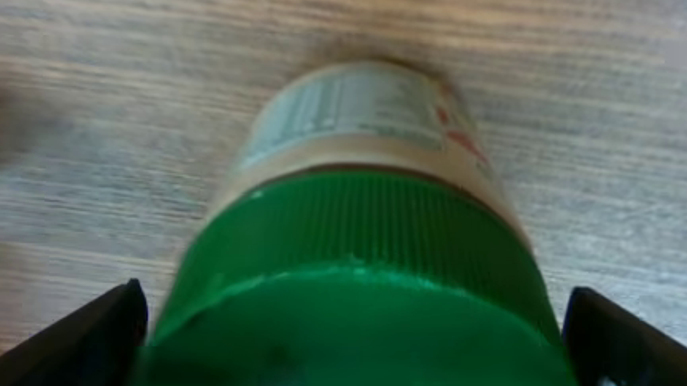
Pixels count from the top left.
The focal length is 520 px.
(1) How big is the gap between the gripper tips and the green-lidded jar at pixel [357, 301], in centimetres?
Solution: Roughly 3.3 cm
